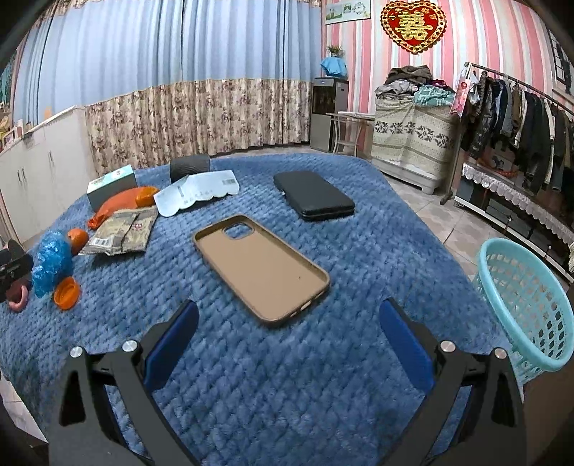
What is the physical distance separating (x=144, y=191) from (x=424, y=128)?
6.695 ft

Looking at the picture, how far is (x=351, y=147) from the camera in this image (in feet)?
8.278

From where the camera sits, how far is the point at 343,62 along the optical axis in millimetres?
2162

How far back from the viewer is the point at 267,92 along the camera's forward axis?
233.0cm

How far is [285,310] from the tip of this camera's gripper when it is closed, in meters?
0.042

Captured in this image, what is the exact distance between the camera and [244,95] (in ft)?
7.245

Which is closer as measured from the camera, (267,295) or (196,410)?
(196,410)

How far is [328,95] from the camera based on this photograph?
2.372 m

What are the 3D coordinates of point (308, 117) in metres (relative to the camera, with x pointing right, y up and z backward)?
(0.291, 1.648, -2.778)

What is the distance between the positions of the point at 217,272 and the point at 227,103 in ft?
8.503

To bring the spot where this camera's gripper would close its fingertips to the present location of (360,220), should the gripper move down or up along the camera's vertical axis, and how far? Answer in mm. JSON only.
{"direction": "up", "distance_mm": 56}

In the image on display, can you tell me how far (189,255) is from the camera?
0.219 meters

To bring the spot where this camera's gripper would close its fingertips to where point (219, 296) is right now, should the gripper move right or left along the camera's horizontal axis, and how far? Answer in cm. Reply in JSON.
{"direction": "left", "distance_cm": 6.0}

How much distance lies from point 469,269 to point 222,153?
8.763ft

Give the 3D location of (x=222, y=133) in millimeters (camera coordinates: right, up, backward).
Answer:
(-766, 1207, -2333)

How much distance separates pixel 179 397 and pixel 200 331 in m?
0.057

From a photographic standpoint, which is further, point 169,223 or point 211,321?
point 169,223

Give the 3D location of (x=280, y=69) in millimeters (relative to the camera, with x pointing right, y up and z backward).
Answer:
(-99, 2094, -2217)

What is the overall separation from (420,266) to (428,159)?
1904 millimetres

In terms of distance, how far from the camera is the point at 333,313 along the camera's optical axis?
0.165 meters

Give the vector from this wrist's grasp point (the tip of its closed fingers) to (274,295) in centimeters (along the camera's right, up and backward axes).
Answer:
(-1.2, -1.3, -4.9)

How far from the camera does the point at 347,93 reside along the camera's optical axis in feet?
7.818

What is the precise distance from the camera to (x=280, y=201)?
31.9cm

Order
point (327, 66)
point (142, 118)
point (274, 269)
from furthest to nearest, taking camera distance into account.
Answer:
point (327, 66) > point (142, 118) > point (274, 269)

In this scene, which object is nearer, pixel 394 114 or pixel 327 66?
pixel 394 114

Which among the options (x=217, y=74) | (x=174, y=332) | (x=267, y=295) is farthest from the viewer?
(x=217, y=74)

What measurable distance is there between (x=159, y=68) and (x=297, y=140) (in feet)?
6.811
